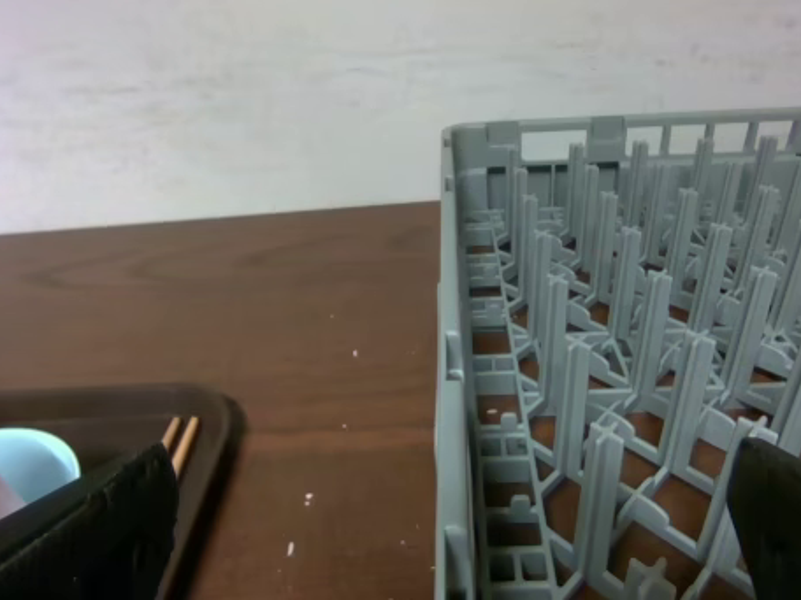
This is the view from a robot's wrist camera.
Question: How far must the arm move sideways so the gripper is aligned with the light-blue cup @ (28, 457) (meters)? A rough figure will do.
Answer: Left: 0.20 m.

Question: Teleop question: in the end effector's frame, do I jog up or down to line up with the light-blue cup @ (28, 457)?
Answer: Down.

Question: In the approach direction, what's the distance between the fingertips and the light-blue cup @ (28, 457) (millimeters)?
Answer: 138 mm.

